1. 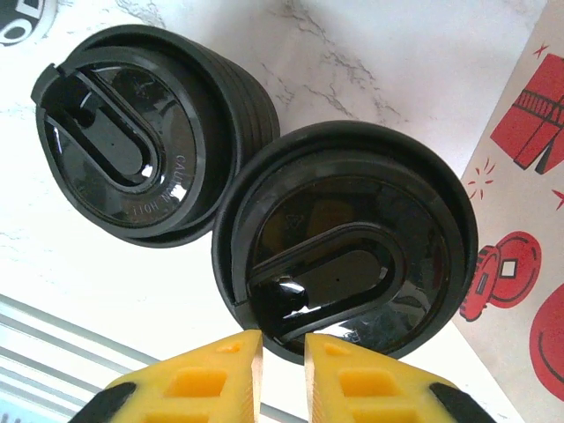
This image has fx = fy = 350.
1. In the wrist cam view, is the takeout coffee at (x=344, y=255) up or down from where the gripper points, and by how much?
1.8 centimetres up
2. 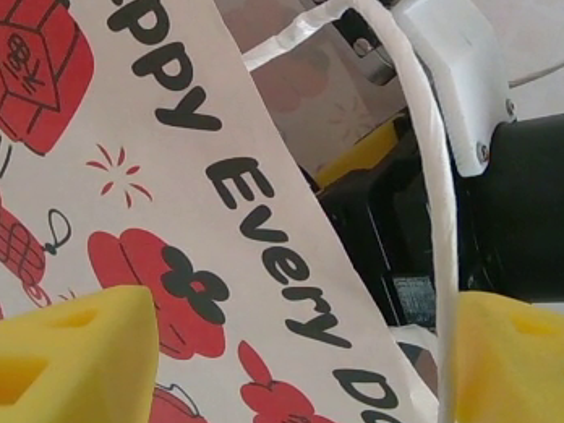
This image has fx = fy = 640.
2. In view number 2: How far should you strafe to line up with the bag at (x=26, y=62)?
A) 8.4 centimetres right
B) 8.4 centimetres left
B
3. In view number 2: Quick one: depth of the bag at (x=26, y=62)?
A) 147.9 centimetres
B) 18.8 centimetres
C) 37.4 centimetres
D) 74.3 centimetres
B
